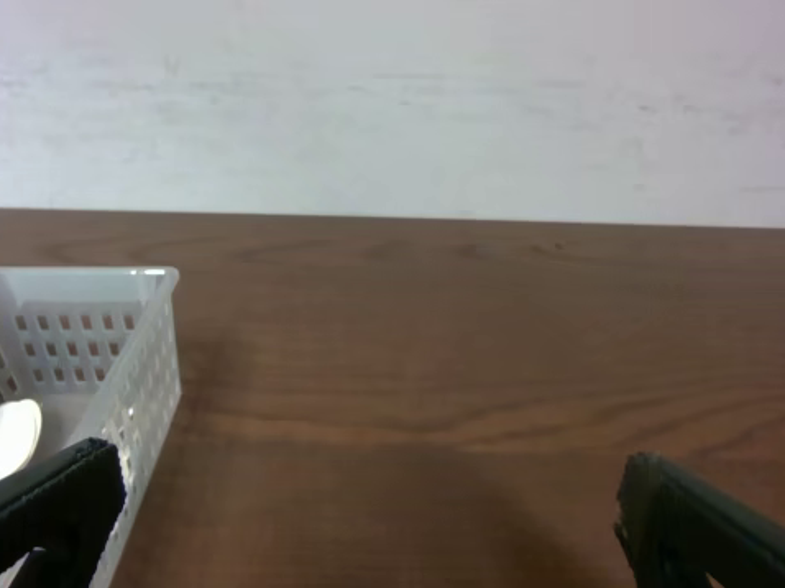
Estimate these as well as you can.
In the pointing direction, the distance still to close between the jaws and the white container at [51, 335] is 21.8 cm.
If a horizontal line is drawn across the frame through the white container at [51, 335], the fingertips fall below it.
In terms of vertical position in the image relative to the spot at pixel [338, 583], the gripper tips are further up.
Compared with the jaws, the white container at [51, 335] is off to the left.
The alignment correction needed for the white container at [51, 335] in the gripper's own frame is 19.9 cm left and 9.1 cm down.
